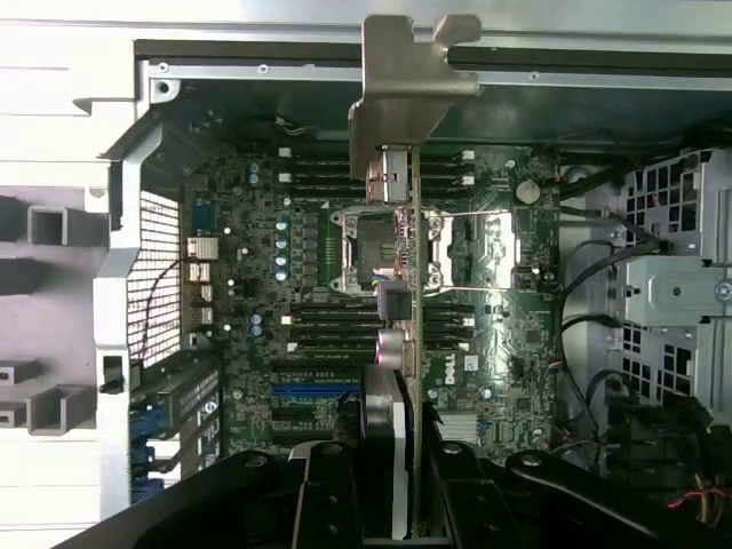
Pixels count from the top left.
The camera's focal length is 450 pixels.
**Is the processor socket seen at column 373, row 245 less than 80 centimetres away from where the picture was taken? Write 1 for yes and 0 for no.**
1

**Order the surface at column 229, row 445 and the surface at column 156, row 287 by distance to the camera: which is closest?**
The surface at column 156, row 287

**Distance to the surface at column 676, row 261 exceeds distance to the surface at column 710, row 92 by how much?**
Around 6.7 centimetres

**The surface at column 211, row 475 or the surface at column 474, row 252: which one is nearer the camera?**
The surface at column 211, row 475

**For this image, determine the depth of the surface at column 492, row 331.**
Around 38.2 centimetres

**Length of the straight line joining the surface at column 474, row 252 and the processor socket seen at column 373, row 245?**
Around 8.5 centimetres

